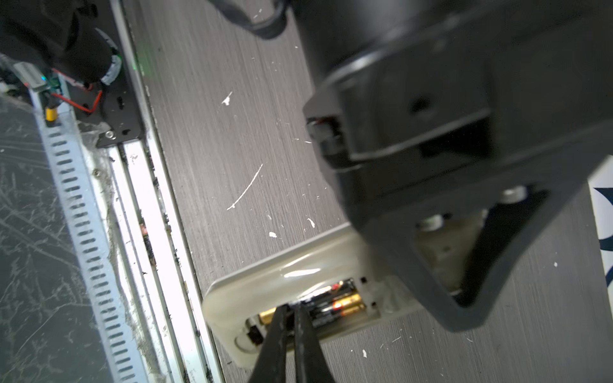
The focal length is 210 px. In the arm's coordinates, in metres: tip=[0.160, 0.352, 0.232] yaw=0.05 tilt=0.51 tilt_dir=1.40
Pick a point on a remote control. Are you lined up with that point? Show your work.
Remote control: at (281, 274)
Spot straight below the gripper: (272, 235)
Error right in the image ≈ -0.004 m
Error up in the image ≈ 0.018 m, after correcting for the viewing angle (in raw pixels, the point is below the landing spot)
Image right, in the arm's axes = (cos(yaw), sin(yaw)) = (cos(0.05), sin(0.05)) = (0.999, 0.050)
Image up, in the arm's axes = (-sin(yaw), cos(yaw)) = (-0.050, 0.999)
Move = error right × image right + error up × image up = -0.004 × (0.999, 0.050) + 0.018 × (-0.050, 0.999) = (-0.005, 0.018) m
Goal = tip + move = (0.160, 0.352) + (-0.005, 0.018) = (0.155, 0.370) m
Distance to move = √((-0.005)² + 0.018²) = 0.019 m
Lined up (within 0.02 m)? 0.019 < 0.02, so yes
